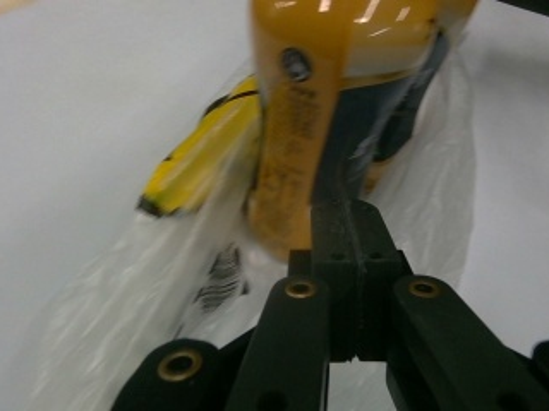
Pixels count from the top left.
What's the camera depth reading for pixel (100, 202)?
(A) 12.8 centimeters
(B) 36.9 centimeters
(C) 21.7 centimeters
C
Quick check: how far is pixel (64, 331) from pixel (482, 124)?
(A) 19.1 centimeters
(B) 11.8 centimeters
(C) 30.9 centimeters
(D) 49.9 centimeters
C
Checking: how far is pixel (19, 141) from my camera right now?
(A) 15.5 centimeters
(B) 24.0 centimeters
B
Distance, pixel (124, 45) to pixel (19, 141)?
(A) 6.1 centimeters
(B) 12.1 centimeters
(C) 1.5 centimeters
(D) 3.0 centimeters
B
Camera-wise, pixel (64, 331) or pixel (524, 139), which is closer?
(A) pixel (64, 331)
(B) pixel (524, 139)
A
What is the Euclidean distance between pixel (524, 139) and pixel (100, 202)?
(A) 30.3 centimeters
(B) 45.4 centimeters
A
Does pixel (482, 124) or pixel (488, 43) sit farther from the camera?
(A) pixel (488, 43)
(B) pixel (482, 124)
A
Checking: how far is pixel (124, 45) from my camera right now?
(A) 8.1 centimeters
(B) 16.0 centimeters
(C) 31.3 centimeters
C
